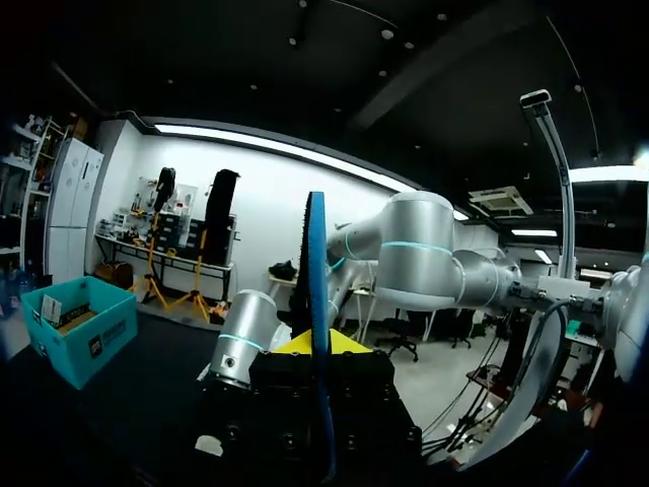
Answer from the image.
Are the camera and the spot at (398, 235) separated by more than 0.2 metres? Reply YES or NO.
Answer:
YES
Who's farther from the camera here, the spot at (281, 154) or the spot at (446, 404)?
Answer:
spot at (281, 154)
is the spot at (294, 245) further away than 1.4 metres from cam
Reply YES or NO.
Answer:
YES
